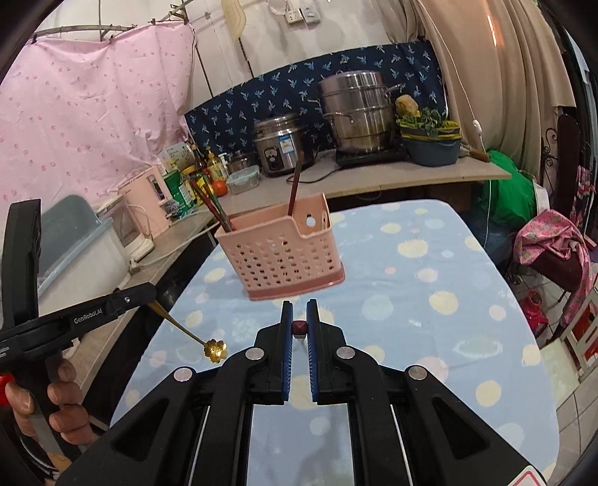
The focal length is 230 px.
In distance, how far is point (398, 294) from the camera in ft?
1.098

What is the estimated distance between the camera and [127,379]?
531mm

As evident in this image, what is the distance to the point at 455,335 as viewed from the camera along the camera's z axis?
0.241 meters

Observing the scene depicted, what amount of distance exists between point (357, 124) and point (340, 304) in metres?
0.665

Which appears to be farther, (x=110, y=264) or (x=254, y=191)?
(x=254, y=191)

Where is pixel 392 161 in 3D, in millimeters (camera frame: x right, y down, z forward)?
(351, -344, 791)

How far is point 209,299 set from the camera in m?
0.471

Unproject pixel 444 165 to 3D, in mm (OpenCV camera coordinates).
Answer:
(504, -301, 659)

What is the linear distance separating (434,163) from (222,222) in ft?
2.305

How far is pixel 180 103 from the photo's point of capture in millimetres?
1016

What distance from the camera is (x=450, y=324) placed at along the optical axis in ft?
0.848

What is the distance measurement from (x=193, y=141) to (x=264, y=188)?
0.745 m

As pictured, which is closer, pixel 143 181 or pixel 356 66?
pixel 143 181

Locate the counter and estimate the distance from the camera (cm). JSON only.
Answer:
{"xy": [374, 178], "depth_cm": 69.4}

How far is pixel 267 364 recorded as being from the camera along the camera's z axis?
7.5 cm

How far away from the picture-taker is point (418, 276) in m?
0.350

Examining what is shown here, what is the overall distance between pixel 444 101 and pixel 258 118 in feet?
3.199
